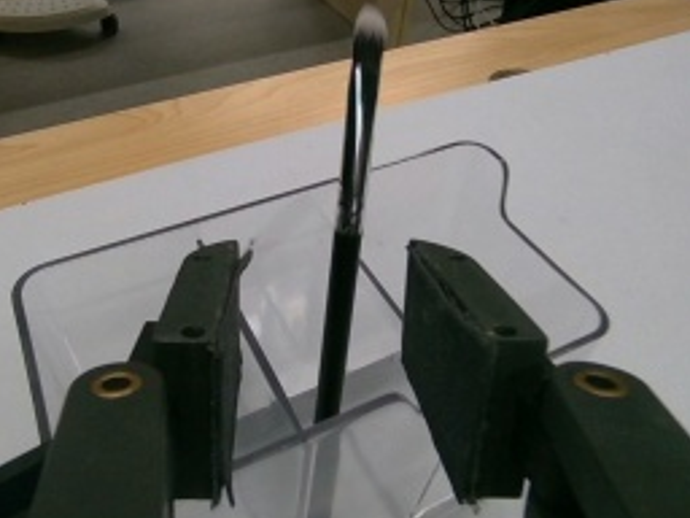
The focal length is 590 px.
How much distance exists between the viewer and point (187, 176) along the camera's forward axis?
0.30 metres

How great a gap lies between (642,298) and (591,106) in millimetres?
159

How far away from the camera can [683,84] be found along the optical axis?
0.42 m

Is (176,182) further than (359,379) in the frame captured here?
Yes

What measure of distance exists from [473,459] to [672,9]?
59.8 cm

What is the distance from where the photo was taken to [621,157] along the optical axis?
1.153 feet

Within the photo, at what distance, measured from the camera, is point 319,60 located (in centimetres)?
164.9

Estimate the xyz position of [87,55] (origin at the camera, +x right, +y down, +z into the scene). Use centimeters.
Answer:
(-73.4, -58.1, 157.9)

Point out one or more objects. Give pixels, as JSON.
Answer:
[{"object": "clear holder", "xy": [526, 263]}]

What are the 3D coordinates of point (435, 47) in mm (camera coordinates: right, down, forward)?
(69, -167, 473)

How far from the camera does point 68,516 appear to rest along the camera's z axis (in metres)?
0.05

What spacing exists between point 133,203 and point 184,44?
154.0cm

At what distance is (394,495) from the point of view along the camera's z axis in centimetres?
15.8

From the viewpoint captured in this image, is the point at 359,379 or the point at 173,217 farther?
the point at 173,217

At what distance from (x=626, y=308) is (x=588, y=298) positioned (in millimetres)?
134

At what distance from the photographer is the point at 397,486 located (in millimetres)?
153

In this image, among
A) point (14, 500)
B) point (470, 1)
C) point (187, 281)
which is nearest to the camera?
point (14, 500)

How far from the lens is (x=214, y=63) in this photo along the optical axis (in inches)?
62.89
